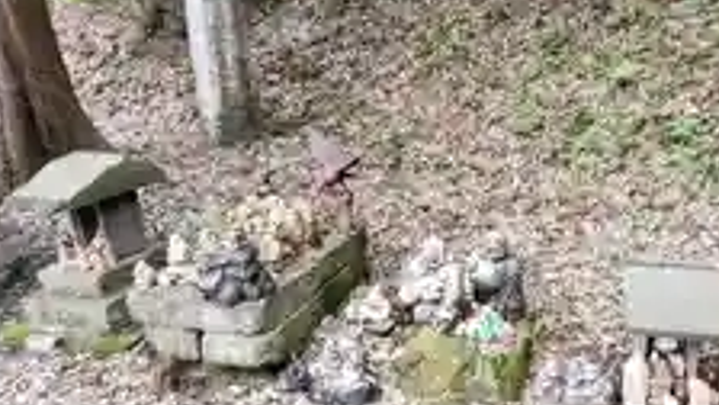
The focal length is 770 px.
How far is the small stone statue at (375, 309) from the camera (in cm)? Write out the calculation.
Edge pixels: (344, 311), (399, 312)
True size ≈ 28.8 cm
Apparent size = √((399 − 344)² + (312 − 311)²) = 55 px
Depth = focal length × true size ÷ apparent size = 770 × 28.8 ÷ 55 = 403.2 cm
